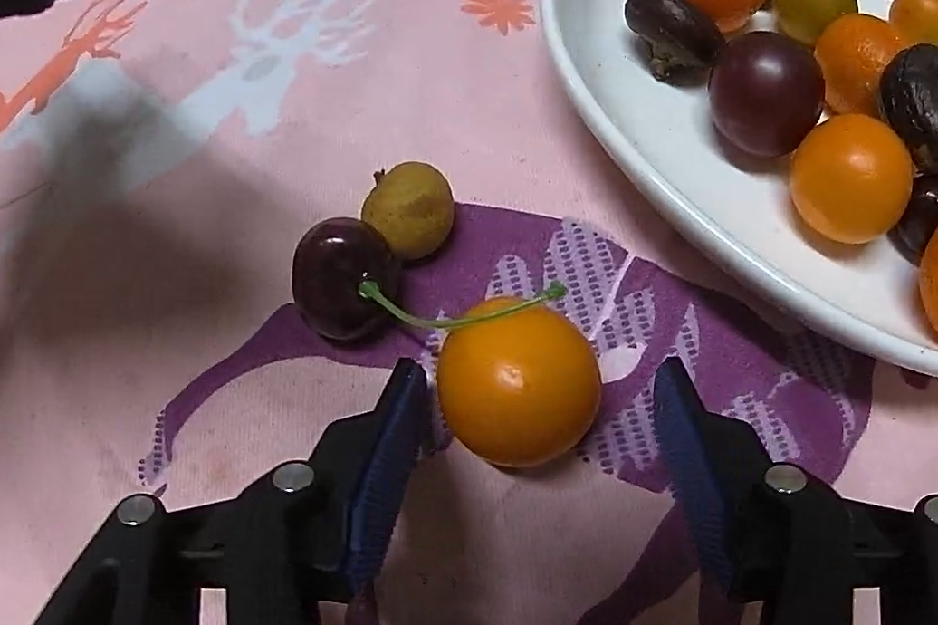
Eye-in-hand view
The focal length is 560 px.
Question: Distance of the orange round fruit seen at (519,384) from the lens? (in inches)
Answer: 4.2

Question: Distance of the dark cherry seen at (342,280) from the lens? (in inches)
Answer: 4.8

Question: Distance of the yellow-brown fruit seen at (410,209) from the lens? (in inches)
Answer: 5.5

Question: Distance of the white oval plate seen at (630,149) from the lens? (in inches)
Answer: 5.2

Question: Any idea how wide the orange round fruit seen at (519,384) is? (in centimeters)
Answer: 3.4

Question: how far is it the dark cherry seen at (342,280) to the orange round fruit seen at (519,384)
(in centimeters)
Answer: 4.8

